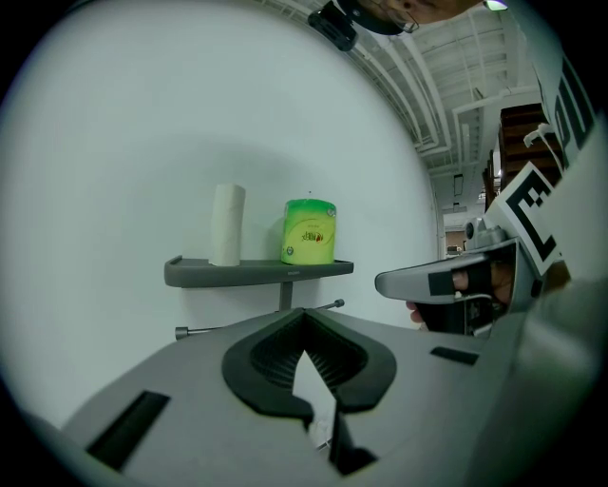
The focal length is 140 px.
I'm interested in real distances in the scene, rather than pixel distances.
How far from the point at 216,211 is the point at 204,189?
8.0 cm

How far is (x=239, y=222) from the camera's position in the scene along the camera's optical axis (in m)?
0.17

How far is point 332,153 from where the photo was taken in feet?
1.24

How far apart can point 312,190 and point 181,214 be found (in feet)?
0.87

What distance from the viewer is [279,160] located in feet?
0.92

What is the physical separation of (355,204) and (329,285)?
26.5cm

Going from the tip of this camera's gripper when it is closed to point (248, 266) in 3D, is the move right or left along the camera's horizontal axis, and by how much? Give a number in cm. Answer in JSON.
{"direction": "left", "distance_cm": 6.9}

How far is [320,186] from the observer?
13.60 inches

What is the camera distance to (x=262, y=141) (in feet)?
0.84

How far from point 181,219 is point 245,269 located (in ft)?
0.47

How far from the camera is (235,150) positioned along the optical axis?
225 mm

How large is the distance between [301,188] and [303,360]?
416 mm

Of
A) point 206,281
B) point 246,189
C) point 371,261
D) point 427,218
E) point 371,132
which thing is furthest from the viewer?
point 427,218

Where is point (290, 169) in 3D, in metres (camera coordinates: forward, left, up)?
(0.295, 0.028, 0.157)

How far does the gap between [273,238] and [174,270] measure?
0.18 meters

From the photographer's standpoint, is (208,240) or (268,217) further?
(268,217)

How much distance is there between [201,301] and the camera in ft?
0.63

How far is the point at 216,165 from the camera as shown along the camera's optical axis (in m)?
0.21

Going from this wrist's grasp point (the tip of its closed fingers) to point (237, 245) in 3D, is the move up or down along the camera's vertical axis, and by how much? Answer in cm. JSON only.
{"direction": "up", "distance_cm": 4.7}

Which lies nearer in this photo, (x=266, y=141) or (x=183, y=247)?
(x=183, y=247)

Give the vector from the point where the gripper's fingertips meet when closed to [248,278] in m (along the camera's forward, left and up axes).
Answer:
(0.038, 0.068, 0.013)

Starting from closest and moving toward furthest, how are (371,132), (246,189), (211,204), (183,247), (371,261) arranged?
(183,247) → (211,204) → (246,189) → (371,261) → (371,132)

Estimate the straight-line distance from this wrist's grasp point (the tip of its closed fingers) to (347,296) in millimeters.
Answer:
330

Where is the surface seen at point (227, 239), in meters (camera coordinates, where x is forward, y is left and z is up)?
(0.162, 0.091, 0.002)

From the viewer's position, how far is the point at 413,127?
1263 millimetres

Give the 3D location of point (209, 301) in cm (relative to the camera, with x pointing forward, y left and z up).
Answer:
(19.9, 15.2, -9.7)
